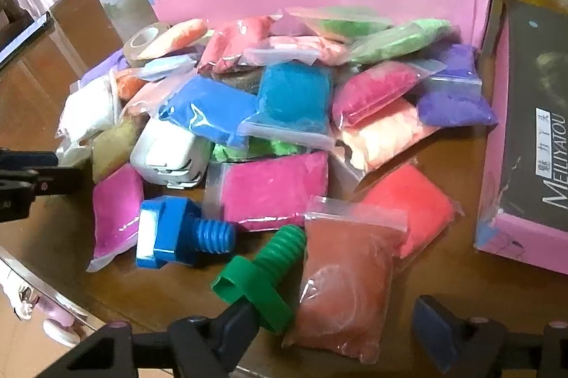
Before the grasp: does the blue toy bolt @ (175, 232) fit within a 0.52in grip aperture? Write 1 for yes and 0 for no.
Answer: 0
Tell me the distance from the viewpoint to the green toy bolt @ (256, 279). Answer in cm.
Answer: approximately 13.7cm
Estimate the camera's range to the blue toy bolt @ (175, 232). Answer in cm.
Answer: approximately 15.8cm
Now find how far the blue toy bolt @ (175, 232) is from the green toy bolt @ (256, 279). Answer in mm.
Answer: approximately 52mm
